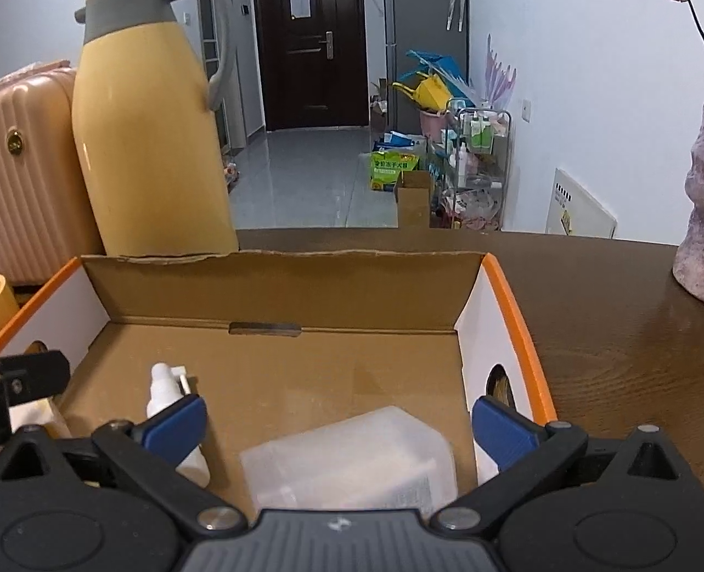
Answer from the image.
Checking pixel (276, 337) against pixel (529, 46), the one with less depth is pixel (276, 337).
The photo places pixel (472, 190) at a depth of 1.86 m.
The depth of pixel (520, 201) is 1.65 m.
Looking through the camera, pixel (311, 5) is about 3.60 m away.
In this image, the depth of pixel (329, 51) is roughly 3.87 m.
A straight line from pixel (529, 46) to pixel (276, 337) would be 1.64 m long.
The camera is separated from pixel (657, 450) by 0.07 m.
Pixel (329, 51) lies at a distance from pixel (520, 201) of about 3.24 m.
